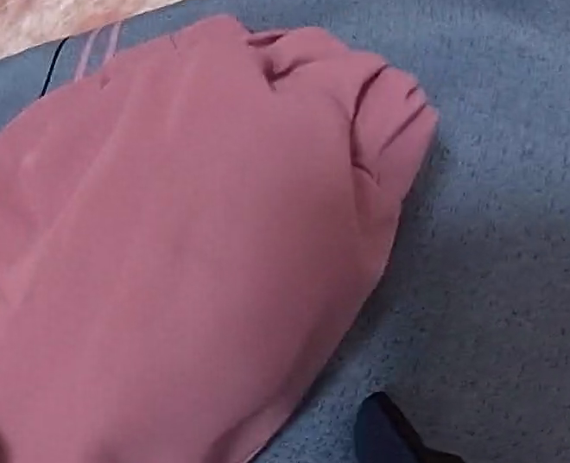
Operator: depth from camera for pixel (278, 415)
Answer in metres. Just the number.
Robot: 0.109
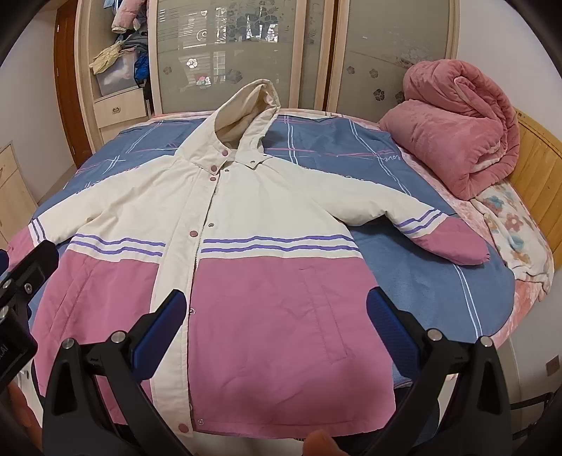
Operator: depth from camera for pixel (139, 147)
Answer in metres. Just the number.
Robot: 0.628
